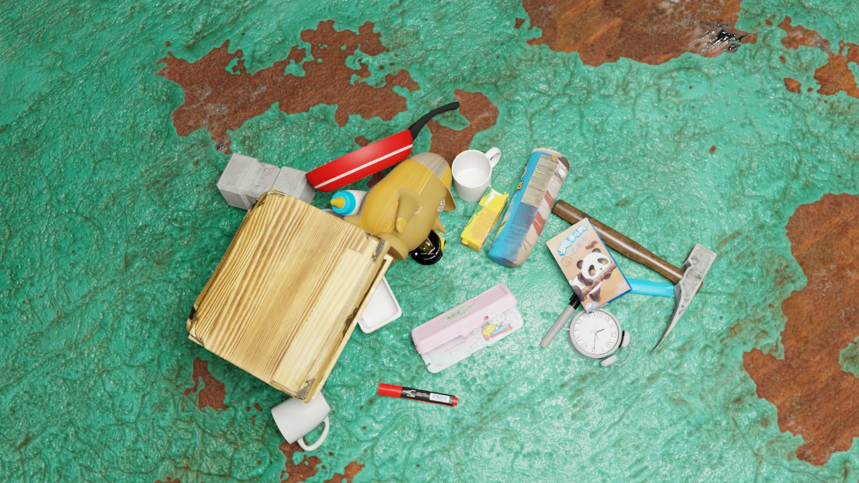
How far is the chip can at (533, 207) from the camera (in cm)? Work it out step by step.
Edge pixels: (554, 150), (503, 265)
True span parallel to the image plane ≈ 23.8 cm
Span in pixels = √((554 - 503)² + (265 - 150)²) = 126 px
Focal length ≈ 620 px
Distance = focal length × true span / span in pixels = 620 × 23.8 / 126 = 117.1 cm
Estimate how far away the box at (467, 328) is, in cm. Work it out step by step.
Edge pixels: (417, 351), (516, 300)
True span parallel to the image plane ≈ 20.4 cm
Span in pixels = √((516 - 417)² + (351 - 300)²) = 111 px
Distance = focal length × true span / span in pixels = 620 × 20.4 / 111 = 113.9 cm
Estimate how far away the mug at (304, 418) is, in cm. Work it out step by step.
Edge pixels: (290, 398), (317, 448)
True span parallel to the image plane ≈ 10.2 cm
Span in pixels = √((317 - 290)² + (448 - 398)²) = 57 px
Distance = focal length × true span / span in pixels = 620 × 10.2 / 57 = 110.9 cm
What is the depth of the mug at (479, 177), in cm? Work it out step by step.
Edge pixels: (474, 149), (474, 201)
True span parallel to the image plane ≈ 10.0 cm
Span in pixels = 201 - 149 = 52 px
Distance = focal length × true span / span in pixels = 620 × 10.0 / 52 = 119.2 cm
